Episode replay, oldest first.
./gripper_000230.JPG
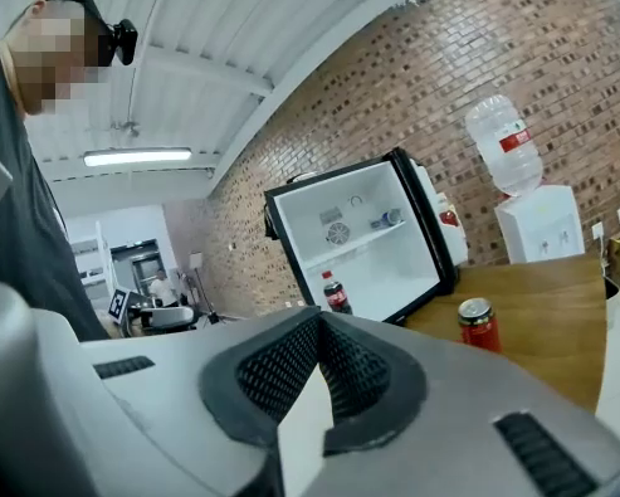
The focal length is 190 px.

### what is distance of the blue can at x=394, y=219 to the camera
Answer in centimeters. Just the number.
58.5

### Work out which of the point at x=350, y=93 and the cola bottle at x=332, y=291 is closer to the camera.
cola bottle at x=332, y=291

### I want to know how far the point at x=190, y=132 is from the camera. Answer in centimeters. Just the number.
205.2

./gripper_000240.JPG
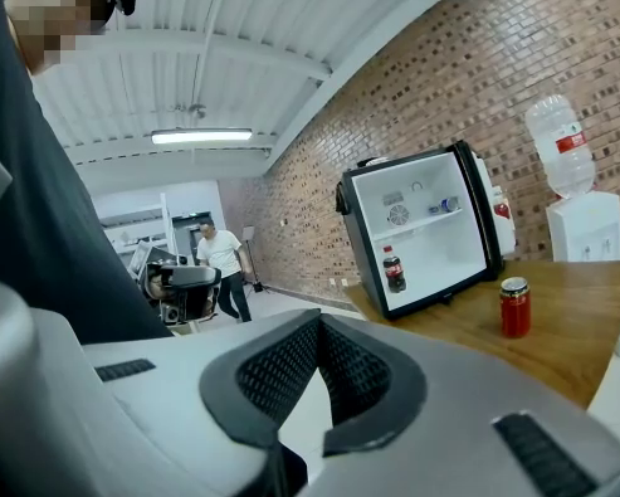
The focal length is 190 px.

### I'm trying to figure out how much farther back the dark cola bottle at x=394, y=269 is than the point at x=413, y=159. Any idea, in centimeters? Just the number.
10.4

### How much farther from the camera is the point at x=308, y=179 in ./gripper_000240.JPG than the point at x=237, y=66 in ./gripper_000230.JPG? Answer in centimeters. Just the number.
113.4

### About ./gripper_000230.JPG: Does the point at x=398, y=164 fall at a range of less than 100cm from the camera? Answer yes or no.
yes

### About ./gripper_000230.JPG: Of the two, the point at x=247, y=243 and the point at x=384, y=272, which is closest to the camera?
point at x=384, y=272

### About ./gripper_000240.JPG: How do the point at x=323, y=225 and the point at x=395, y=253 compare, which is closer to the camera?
point at x=395, y=253

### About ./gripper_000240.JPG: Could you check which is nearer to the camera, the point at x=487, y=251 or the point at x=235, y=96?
point at x=487, y=251

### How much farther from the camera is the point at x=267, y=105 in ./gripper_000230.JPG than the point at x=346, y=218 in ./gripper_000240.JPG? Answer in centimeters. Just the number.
98.3

